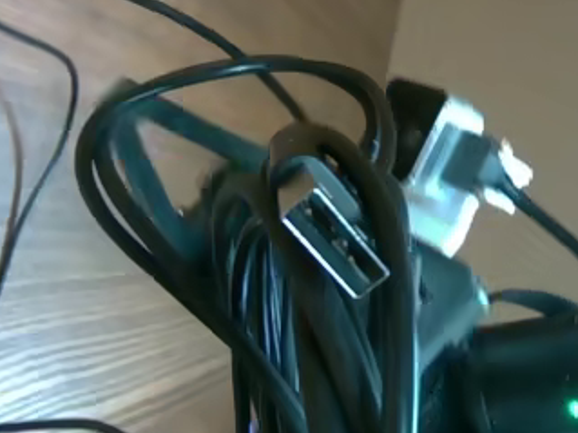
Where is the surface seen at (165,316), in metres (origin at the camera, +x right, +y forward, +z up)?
(-0.103, 0.525, -0.086)

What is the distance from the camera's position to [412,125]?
0.231m

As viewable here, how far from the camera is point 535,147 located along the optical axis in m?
0.810

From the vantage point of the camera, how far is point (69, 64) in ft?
1.269

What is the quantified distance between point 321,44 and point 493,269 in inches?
16.29

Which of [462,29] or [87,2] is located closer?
[87,2]

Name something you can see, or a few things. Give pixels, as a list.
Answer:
- USB plug [336,241]

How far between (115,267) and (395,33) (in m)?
0.610

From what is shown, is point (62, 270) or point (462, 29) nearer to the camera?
point (62, 270)

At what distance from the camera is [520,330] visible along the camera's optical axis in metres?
0.241

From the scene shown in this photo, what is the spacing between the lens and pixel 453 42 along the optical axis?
0.856 m

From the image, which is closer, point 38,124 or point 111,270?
point 38,124

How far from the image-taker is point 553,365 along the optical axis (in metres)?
0.223

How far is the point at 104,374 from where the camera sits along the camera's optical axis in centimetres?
47.0

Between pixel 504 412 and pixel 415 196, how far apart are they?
3.93 inches

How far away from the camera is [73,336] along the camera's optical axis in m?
0.433

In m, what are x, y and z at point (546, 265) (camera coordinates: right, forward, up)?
(0.374, 0.808, -0.070)

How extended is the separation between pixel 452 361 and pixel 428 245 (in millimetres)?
107
